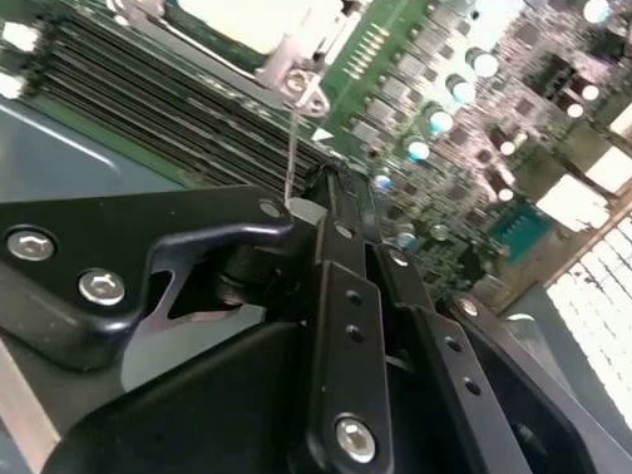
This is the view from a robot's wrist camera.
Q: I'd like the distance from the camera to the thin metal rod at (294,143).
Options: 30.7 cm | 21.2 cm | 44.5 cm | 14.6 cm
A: 21.2 cm
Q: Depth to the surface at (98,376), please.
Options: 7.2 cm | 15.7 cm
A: 7.2 cm
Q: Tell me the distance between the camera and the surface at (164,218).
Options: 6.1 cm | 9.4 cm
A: 9.4 cm
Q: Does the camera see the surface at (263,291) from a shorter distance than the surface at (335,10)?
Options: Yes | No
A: Yes
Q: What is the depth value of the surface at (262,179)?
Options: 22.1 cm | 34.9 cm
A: 22.1 cm
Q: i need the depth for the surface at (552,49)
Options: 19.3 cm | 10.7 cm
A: 19.3 cm
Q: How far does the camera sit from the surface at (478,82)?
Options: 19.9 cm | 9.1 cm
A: 19.9 cm
